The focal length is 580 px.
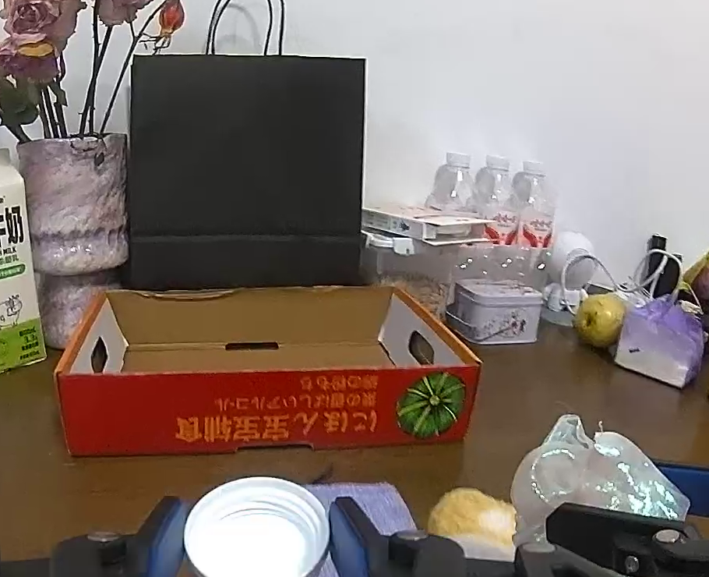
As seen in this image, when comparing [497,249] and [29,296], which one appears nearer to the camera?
[29,296]

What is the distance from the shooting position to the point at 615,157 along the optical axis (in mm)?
857

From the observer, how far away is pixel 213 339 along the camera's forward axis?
24.71 inches

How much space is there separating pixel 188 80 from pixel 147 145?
8.2cm

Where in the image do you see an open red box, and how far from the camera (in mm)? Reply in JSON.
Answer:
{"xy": [262, 407], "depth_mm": 419}

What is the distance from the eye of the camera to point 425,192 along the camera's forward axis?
79.1 cm

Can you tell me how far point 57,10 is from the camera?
428mm

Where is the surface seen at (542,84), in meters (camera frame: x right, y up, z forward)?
(0.282, 0.302, 0.792)

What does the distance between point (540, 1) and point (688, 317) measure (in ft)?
1.58

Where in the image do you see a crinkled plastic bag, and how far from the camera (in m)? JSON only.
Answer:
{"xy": [589, 464], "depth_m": 0.170}

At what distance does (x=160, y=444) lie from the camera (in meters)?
0.41

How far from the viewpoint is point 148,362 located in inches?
22.75

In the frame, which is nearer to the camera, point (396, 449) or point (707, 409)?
point (396, 449)

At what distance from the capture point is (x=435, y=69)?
74.7cm

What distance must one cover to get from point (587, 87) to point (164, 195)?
2.104 ft

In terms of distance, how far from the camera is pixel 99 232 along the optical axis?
571 mm

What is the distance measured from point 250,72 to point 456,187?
12.77 inches

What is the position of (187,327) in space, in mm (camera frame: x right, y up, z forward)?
(-182, -41, 616)

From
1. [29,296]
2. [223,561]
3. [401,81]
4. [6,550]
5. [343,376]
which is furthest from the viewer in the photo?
[401,81]
